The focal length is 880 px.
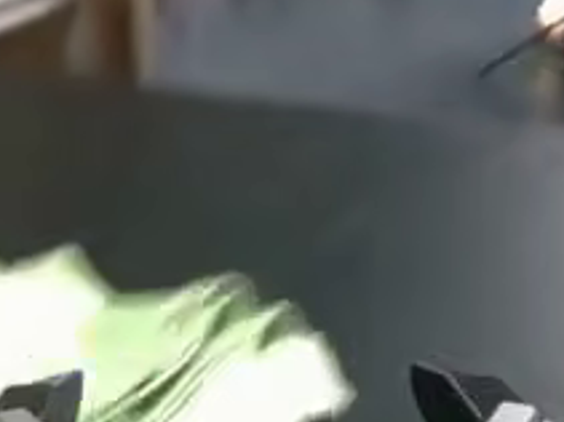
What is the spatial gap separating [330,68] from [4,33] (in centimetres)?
278.7

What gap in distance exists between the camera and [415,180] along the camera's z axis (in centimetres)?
55.5

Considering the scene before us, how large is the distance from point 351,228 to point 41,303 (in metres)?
0.18

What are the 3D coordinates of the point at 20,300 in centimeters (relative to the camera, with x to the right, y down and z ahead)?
(-12.3, 4.2, 40.4)

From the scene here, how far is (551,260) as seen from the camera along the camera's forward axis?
1.523 ft

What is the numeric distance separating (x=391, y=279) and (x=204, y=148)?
0.21 metres

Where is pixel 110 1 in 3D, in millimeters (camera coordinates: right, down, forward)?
(-251, -307, 1263)

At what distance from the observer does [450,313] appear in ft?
1.36

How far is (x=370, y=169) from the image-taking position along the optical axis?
1.881ft

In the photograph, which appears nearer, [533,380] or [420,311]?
[533,380]

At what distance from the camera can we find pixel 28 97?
712 mm

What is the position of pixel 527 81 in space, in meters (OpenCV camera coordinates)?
(0.982, -0.524, 3.614)

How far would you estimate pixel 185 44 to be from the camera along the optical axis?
4147 mm

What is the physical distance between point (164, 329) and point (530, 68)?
3.67m

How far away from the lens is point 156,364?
35.7 centimetres

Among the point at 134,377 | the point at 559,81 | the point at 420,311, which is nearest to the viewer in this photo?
the point at 134,377

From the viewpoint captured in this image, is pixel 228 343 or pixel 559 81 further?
pixel 559 81

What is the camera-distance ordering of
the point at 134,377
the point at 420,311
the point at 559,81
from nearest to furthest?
the point at 134,377 < the point at 420,311 < the point at 559,81

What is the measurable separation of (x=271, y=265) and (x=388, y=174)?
0.456ft

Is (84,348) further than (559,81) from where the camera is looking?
No

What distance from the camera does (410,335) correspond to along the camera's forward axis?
39.9cm

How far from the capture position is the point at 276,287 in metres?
0.44

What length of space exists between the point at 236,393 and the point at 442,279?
14.1cm
